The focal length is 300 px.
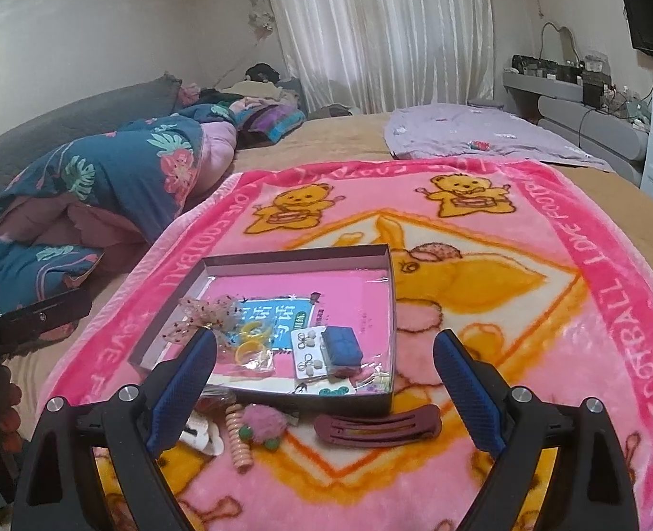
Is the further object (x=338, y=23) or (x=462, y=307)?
(x=338, y=23)

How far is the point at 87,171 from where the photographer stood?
1.410 feet

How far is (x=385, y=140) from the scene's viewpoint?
0.999 m

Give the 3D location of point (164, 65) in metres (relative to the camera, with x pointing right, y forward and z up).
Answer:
(-1.306, 1.680, 1.595)

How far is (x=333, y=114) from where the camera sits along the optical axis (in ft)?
7.380

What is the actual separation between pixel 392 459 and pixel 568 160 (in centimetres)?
94.1

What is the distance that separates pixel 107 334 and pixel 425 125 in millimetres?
1278

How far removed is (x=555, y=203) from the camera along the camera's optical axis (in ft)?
1.513

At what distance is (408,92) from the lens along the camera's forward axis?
7.485ft

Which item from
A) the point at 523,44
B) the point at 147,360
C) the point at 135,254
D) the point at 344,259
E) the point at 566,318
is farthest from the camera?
the point at 523,44

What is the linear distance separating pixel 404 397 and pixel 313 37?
2.862 meters

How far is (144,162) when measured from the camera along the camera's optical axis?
0.535 meters

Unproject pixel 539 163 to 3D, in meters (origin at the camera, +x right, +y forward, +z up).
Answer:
(0.589, 0.613, 0.272)

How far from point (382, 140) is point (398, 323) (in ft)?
2.882

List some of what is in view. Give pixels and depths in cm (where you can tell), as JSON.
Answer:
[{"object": "pink pompom", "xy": [263, 423], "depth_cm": 21.9}, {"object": "lilac cloth", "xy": [471, 131]}, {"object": "small blue case", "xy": [341, 344], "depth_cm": 27.7}, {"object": "pink bear blanket", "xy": [543, 323], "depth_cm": 27.1}, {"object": "shallow dark box", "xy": [392, 284], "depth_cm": 33.2}, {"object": "maroon barrette", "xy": [375, 425], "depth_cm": 22.4}]

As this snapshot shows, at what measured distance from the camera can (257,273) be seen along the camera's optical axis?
451 millimetres

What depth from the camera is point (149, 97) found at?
1467 millimetres

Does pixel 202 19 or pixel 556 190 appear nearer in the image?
pixel 556 190
